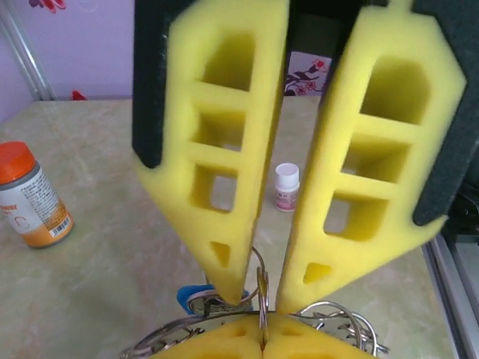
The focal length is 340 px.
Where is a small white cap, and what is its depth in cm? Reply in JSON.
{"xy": [288, 171], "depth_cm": 36.6}
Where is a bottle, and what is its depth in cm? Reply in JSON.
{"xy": [16, 185], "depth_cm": 32.3}
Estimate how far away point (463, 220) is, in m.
0.347
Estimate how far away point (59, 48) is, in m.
0.695
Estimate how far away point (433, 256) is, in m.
0.340
